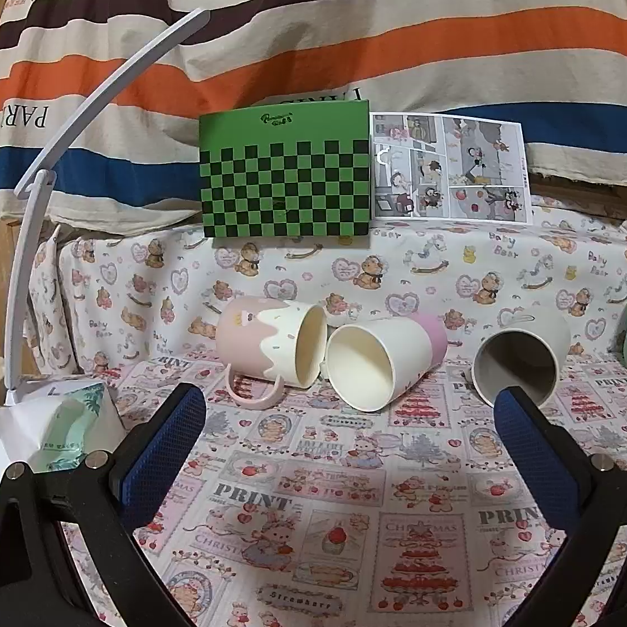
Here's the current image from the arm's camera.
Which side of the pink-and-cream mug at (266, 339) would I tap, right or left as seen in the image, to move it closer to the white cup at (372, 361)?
Left.

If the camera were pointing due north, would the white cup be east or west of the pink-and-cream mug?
East.

